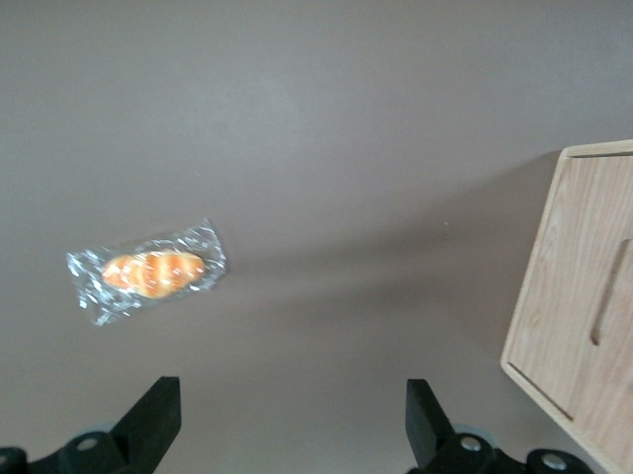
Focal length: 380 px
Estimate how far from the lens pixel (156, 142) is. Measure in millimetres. 498
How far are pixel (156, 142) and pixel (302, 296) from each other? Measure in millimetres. 285
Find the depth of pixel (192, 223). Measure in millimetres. 519
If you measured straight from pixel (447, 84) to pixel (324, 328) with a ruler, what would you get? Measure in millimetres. 379
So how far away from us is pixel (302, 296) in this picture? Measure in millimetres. 551
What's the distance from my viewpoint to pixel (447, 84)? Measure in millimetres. 510
